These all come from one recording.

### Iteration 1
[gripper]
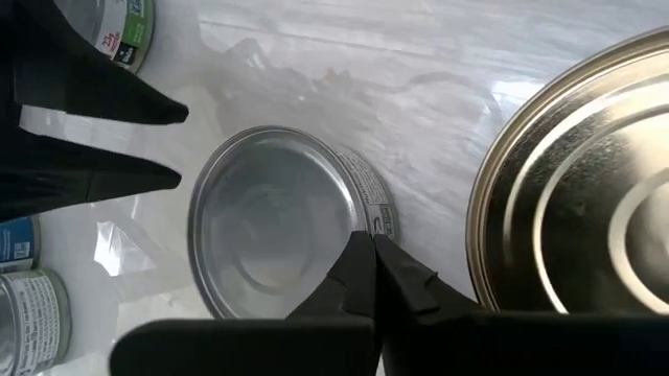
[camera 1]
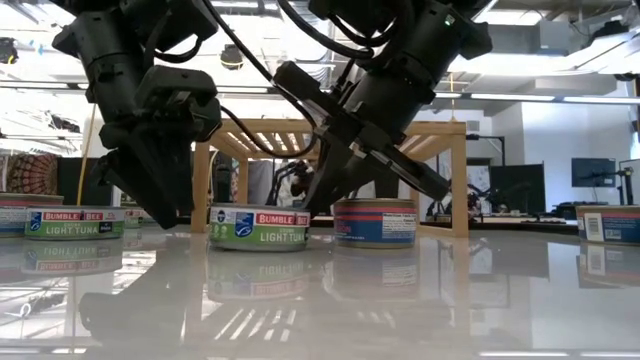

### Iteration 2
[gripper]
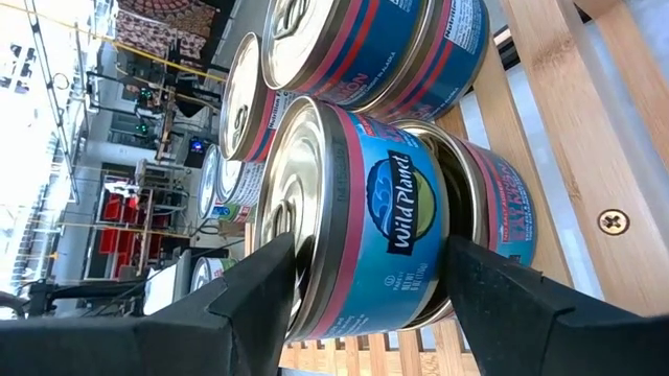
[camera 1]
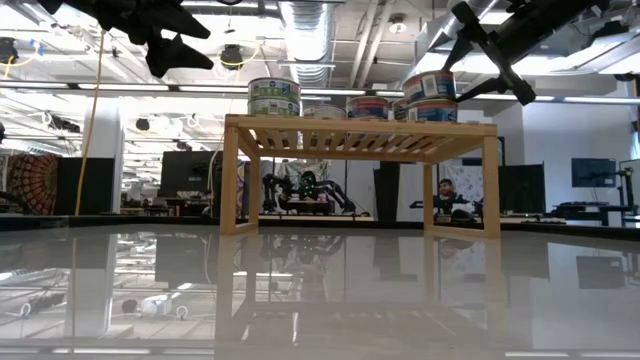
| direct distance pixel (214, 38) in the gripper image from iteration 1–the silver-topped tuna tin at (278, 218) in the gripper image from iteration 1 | 0.111 m |
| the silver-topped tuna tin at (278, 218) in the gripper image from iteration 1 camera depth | 0.113 m |
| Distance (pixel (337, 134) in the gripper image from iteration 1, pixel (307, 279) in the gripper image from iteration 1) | 0.059 m |
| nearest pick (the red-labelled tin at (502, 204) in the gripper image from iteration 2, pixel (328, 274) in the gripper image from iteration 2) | pixel (328, 274) in the gripper image from iteration 2 |
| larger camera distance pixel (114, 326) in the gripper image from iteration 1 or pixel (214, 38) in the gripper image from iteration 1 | pixel (114, 326) in the gripper image from iteration 1 |
